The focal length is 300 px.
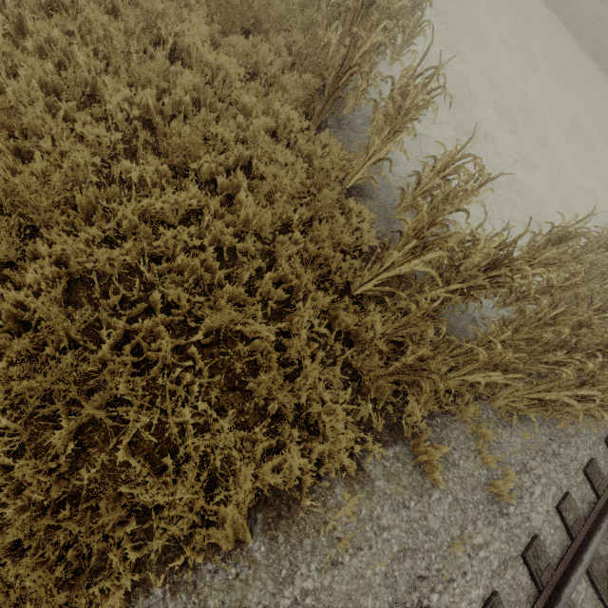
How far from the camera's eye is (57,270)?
10.1ft

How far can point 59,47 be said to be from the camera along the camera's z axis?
4.04 meters

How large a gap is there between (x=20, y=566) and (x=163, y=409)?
1443 millimetres

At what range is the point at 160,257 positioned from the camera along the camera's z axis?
388 cm

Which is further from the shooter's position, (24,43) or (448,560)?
(24,43)

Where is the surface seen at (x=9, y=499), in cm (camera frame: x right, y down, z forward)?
(-235, 156, 243)

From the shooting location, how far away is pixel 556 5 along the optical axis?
23.3 metres

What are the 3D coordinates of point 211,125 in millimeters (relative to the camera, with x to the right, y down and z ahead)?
(-1398, -2689, 4590)

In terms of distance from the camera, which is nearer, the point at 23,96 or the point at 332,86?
the point at 23,96

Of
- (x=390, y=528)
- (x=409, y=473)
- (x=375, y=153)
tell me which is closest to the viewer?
(x=390, y=528)

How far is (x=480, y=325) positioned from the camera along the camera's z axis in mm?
6238

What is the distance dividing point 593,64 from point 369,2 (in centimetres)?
3063

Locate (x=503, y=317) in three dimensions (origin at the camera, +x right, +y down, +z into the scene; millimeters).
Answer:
(3946, 273, 6027)

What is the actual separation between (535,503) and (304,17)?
31.6 feet

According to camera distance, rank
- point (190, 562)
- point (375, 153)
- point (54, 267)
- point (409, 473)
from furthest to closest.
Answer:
point (375, 153) > point (409, 473) > point (54, 267) > point (190, 562)

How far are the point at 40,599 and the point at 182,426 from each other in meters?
1.53

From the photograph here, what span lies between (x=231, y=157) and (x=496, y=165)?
29.4 ft

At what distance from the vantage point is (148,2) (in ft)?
15.8

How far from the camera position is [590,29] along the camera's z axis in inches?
938

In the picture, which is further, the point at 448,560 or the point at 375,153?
the point at 375,153

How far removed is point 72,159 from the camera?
353 cm

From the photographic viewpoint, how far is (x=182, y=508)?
2771 mm
